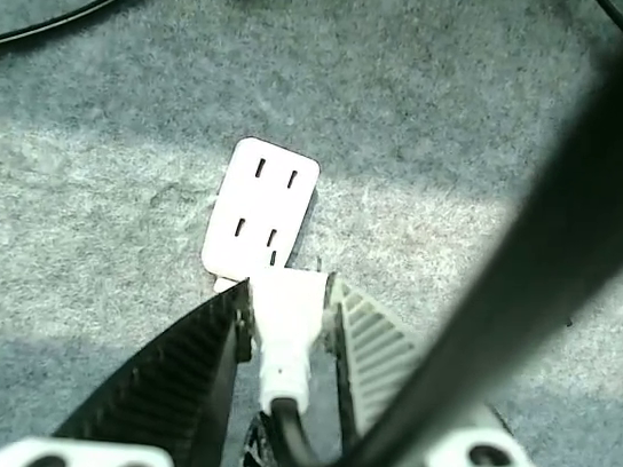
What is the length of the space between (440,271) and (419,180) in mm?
41

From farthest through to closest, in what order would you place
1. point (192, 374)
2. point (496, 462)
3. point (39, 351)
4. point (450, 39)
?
point (450, 39) → point (39, 351) → point (192, 374) → point (496, 462)

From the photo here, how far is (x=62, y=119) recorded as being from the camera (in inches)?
6.93

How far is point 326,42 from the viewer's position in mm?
197

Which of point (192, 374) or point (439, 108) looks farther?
point (439, 108)

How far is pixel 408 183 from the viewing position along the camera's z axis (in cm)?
21.5

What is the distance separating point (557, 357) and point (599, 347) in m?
0.024

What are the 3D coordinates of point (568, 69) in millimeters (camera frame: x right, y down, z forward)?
(111, -71, 226)

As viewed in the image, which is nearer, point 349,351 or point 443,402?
point 443,402

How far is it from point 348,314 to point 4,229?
12.8 cm

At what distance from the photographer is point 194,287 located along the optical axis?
19.9 cm

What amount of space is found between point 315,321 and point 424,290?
10.5cm

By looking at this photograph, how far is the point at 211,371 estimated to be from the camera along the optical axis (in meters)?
0.101

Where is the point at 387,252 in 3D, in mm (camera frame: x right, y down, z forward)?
(32, 8, 218)

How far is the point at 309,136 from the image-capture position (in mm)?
201

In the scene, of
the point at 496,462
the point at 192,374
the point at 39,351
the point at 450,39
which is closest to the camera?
the point at 496,462

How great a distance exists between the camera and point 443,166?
8.60 inches

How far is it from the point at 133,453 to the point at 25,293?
0.437 ft

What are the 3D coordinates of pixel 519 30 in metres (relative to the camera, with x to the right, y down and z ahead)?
(0.086, -0.084, 0.217)

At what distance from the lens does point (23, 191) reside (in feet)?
0.577

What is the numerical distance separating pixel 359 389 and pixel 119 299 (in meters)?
0.125

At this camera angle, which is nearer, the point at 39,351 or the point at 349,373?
the point at 349,373

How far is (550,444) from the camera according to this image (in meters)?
0.260
